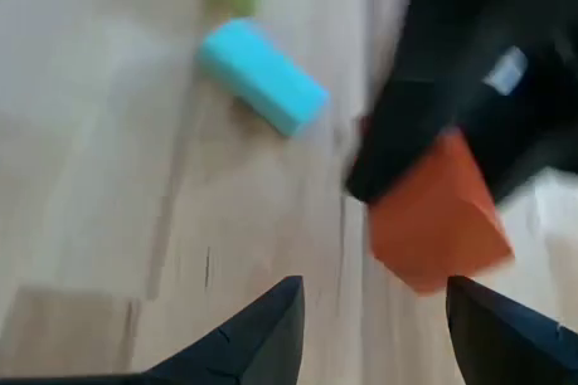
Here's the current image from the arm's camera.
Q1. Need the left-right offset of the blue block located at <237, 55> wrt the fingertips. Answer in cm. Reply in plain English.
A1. 6.0 cm to the left, roughly.

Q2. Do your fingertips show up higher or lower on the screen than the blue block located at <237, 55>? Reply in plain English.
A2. The fingertips are lower in the shot.

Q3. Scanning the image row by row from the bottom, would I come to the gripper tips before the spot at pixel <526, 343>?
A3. No.

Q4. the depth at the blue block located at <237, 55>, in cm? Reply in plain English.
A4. Around 19.5 cm.

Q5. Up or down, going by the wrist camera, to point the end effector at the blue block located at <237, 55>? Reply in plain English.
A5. Camera frame says up.

